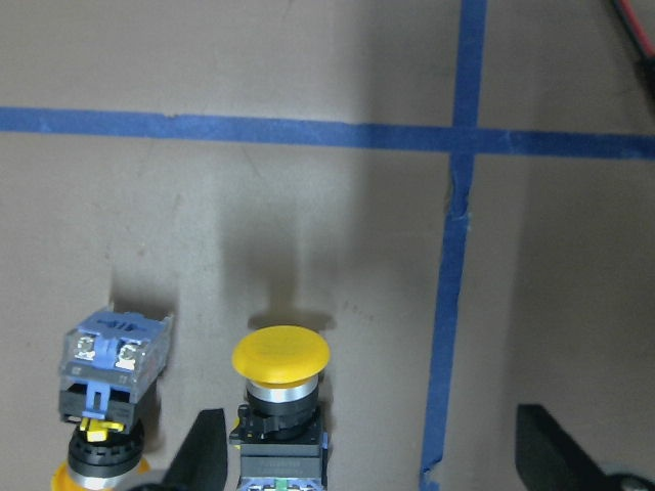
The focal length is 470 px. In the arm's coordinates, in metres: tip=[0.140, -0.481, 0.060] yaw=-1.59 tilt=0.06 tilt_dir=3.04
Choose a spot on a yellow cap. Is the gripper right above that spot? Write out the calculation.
Yellow cap: at (278, 353)
Going straight down, the gripper lands at: (359, 354)
Gap right in the image ≈ -0.032 m
Gap up in the image ≈ 0.010 m
Image right, in the arm's axes = (cos(yaw), sin(yaw)) = (cos(-1.59), sin(-1.59)) = (-0.019, -1.000)
Image up, in the arm's axes = (-sin(yaw), cos(yaw)) = (1.000, -0.019)
Move = gap right * image right + gap up * image up = -0.032 * (-0.019, -1.000) + 0.010 * (1.000, -0.019) = (0.011, 0.032) m
New position = tip + move = (0.140, -0.481) + (0.011, 0.032) = (0.151, -0.449) m
Length of the move = sqrt(0.011^2 + 0.032^2) = 0.034 m
Lined up (within 0.02 m)? 0.034 >= 0.02, so no
